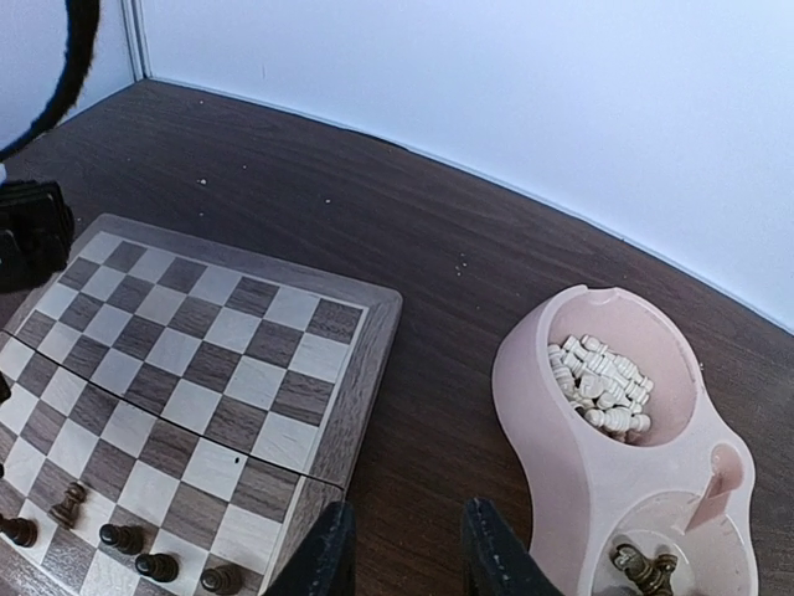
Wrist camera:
In this image, is the small dark brown turned pawn at (221, 580) less than 83 millimeters from the tips of the fingers? (Y/N)
Answer:
N.
In this image, is the pink double bowl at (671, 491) less than 430 millimeters from the tips of the fingers? (Y/N)
Answer:
Y.
